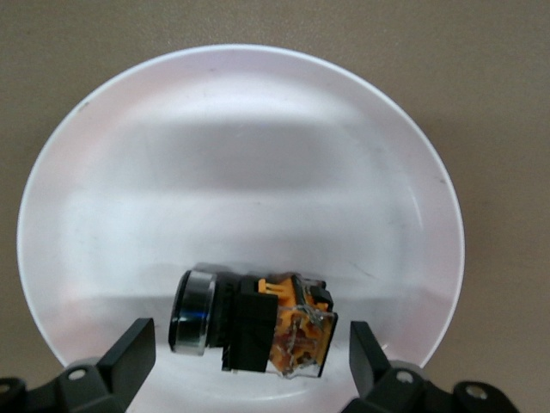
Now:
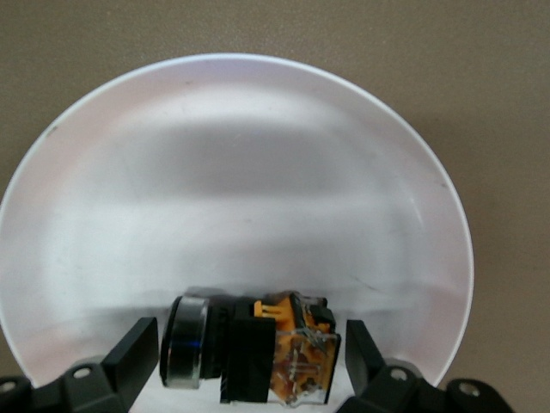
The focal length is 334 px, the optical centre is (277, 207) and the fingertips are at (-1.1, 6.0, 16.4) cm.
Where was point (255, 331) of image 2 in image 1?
[258, 306]
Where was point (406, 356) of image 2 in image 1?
[395, 342]
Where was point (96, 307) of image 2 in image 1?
[110, 275]
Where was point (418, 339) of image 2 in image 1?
[408, 326]
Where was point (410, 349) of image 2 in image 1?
[399, 336]
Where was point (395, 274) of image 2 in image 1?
[391, 263]
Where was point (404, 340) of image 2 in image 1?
[394, 327]
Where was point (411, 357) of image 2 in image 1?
[400, 343]
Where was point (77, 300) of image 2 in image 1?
[92, 268]
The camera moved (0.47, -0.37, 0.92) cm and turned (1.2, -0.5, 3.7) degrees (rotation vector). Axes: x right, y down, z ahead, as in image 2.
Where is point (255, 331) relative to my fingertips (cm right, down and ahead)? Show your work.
Same point in image 1: (258, 306)
Lens distortion: small, but the point shifts too little to triangulate reliably
Depth ≈ 12.7 cm
Right of the camera = (x − centre x) × depth ÷ focal length = (255 − 277) × 12.7 ÷ 334 = -0.8 cm
Down from the camera = (y − centre y) × depth ÷ focal length = (331 − 207) × 12.7 ÷ 334 = 4.7 cm
From the fingertips = (right, down, depth) − fingertips = (-0.8, 4.7, 12.7) − (-1.1, 6.0, 16.4) = (0.3, -1.3, -3.7) cm
Between the fingers? maybe
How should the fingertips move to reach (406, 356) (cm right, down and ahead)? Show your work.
Same point in image 1: (395, 342)
Lens distortion: small, but the point shifts too little to triangulate reliably
Depth ≈ 14.9 cm
Right of the camera = (x − centre x) × depth ÷ focal length = (406 − 277) × 14.9 ÷ 334 = 5.8 cm
Down from the camera = (y − centre y) × depth ÷ focal length = (356 − 207) × 14.9 ÷ 334 = 6.6 cm
From the fingertips = (right, down, depth) − fingertips = (5.8, 6.6, 14.9) − (-1.1, 6.0, 16.4) = (6.9, 0.6, -1.5) cm
Between the fingers? no
